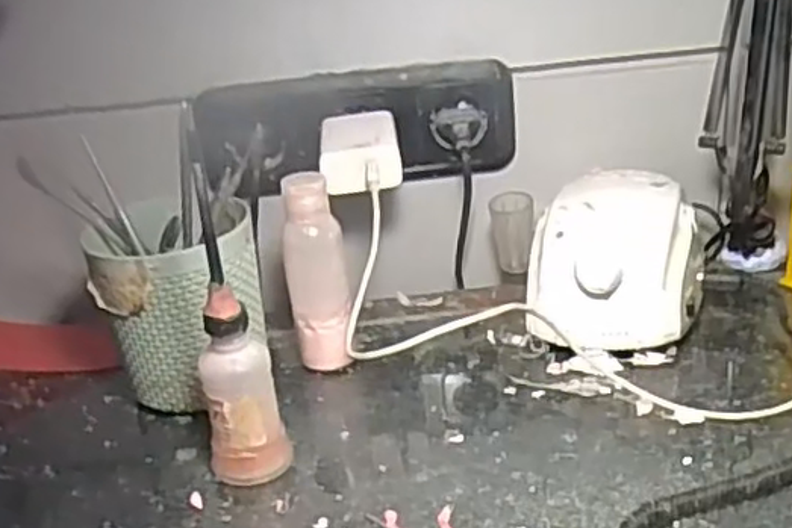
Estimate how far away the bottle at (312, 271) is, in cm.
57.7
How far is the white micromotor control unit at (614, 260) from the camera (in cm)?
61.4
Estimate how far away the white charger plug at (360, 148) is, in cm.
62.4
